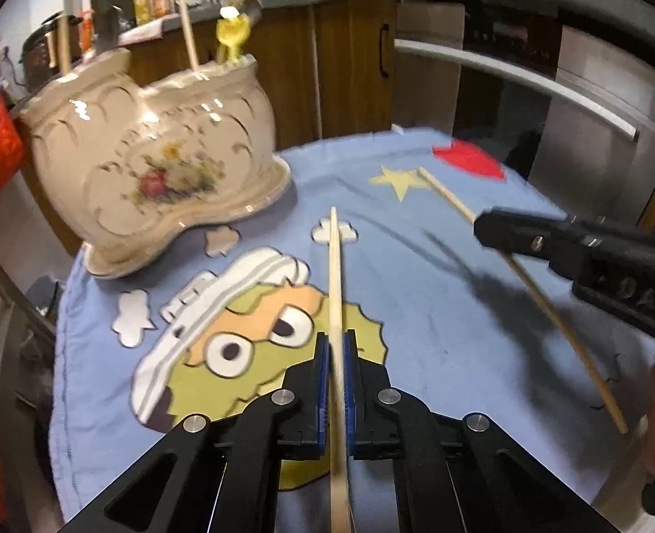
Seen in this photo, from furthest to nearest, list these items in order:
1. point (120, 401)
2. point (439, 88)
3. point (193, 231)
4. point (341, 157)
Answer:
point (439, 88) > point (341, 157) > point (193, 231) > point (120, 401)

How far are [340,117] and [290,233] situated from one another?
845 mm

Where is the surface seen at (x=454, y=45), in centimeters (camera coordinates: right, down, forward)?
(22.8, -41.0, 37.1)

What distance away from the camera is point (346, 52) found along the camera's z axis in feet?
2.221

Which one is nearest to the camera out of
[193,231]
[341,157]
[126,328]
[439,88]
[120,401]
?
[120,401]

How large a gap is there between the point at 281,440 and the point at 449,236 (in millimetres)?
171

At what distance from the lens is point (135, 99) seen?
121 millimetres

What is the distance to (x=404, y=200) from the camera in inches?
8.58

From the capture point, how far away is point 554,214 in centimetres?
20.1

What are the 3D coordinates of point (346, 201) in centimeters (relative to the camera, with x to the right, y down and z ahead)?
(1.5, -5.1, 22.2)

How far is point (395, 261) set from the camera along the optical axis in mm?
178

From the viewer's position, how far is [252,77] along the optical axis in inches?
5.95

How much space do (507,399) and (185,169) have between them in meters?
0.220

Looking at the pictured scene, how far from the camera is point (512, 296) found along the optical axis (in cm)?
15.1

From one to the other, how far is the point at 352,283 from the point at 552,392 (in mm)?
134

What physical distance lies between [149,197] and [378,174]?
0.608 feet

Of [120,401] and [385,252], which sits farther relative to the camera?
[385,252]

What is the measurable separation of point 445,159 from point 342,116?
2.385 feet

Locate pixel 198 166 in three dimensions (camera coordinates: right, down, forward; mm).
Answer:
(-79, -61, 155)

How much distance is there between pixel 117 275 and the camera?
0.158m

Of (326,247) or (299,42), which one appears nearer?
(326,247)

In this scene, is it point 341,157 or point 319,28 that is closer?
point 341,157

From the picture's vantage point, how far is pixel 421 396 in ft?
0.389
